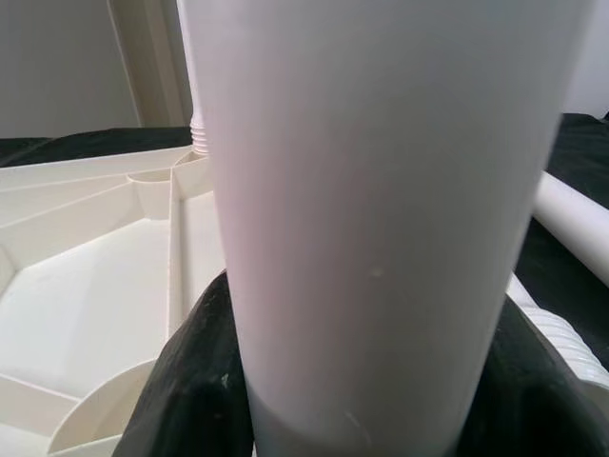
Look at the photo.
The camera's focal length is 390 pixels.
(1) Give the depth of the spot at pixel x=307, y=165 relative to the camera.
[a] 23 mm
[b] 48 mm
[c] 102 mm
Solution: b
(2) Can you tell me which is farther away, the spot at pixel x=575, y=246 or the spot at pixel x=294, y=160?
[a] the spot at pixel x=294, y=160
[b] the spot at pixel x=575, y=246
Solution: b
(3) What is the distance between the camera and the spot at pixel x=211, y=345?
[a] 88 mm
[b] 60 mm
Solution: b
(4) Please report the distance between the lens and the spot at pixel x=342, y=150.
[a] 86 mm
[b] 47 mm
[c] 25 mm
Solution: b
(5) distance camera the spot at pixel x=139, y=406
[a] 58 mm
[b] 108 mm
Solution: a
(6) What is the depth value of the spot at pixel x=162, y=368?
[a] 60 mm
[b] 28 mm
Solution: a
